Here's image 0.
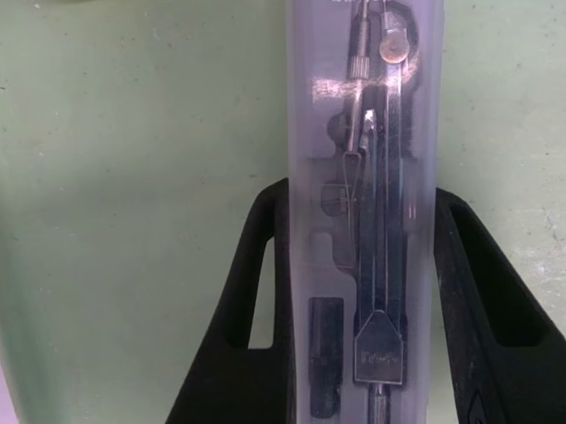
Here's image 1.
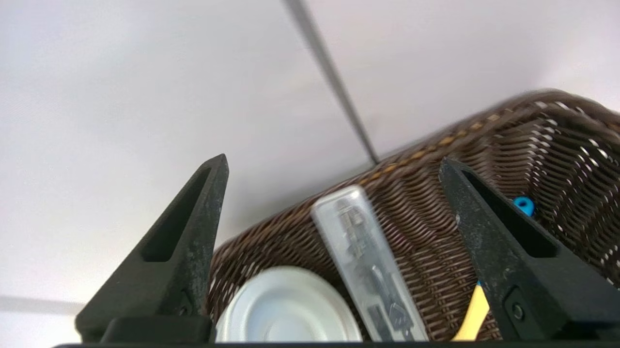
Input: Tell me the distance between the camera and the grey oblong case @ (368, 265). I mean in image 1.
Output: 8 in.
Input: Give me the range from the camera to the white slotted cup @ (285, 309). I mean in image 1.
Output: Its depth is about 9 in.
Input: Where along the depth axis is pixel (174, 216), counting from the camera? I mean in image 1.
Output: Around 4 in.
